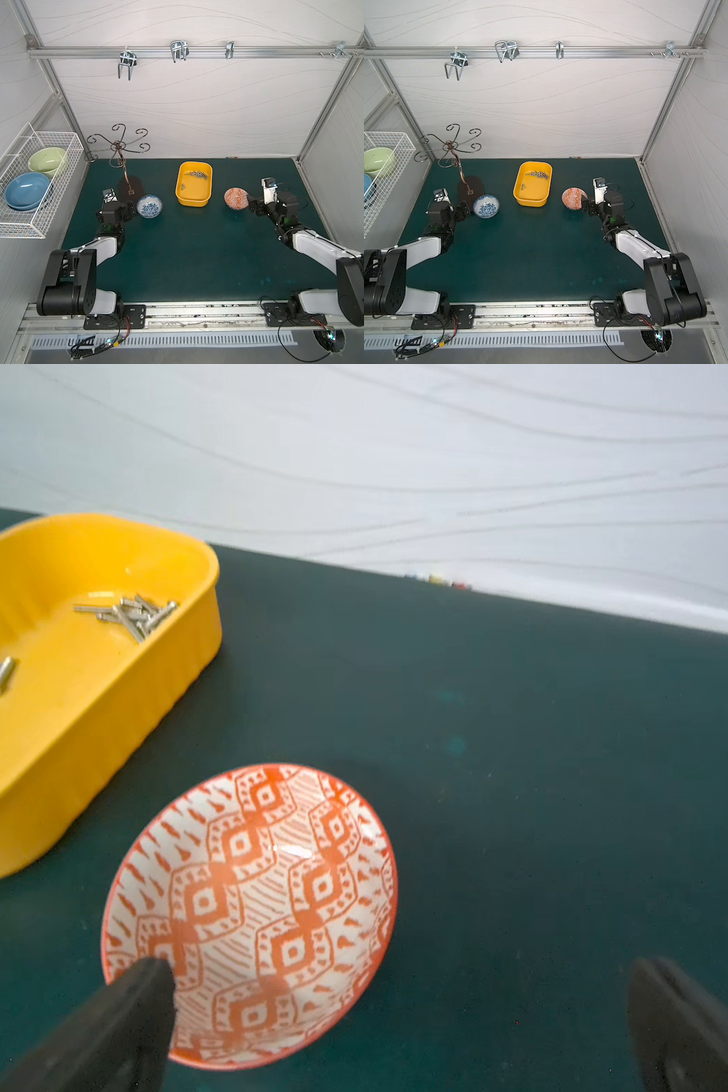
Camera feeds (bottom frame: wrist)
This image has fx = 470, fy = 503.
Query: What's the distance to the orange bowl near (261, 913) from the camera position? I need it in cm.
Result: 24.2 cm.
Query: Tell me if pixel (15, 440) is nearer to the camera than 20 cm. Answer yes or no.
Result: No.
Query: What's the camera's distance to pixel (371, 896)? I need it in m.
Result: 0.220 m.
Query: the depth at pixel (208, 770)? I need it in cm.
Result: 31.4 cm.
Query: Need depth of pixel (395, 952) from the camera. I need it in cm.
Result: 24.0 cm.
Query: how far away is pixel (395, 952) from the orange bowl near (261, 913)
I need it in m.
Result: 0.071 m.
